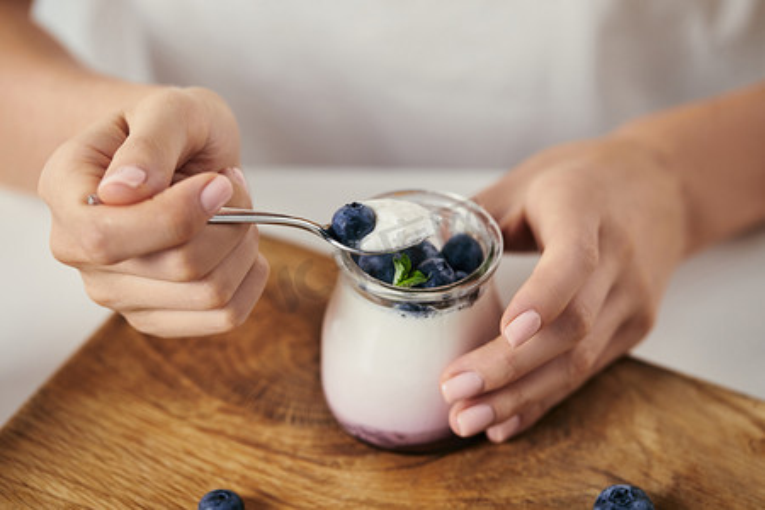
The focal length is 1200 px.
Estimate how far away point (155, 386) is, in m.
0.440
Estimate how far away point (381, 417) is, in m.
0.406
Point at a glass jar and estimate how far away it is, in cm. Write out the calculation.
Pixel: (407, 337)
Opposite edges: (359, 436), (468, 201)
Span in pixels = √((468 - 359)² + (436 - 201)²) = 259 px
True span ≈ 8.6 cm
Depth = focal length · true span / span in pixels = 1200 · 8.6 / 259 = 39.8 cm
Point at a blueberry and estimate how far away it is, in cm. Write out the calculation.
Pixel: (352, 223)
Opposite edges: (334, 235), (371, 209)
Span in pixels = √((371 - 334)² + (235 - 209)²) = 45 px
True span ≈ 1.4 cm
Depth = focal length · true span / span in pixels = 1200 · 1.4 / 45 = 37.3 cm
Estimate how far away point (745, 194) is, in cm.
51.9
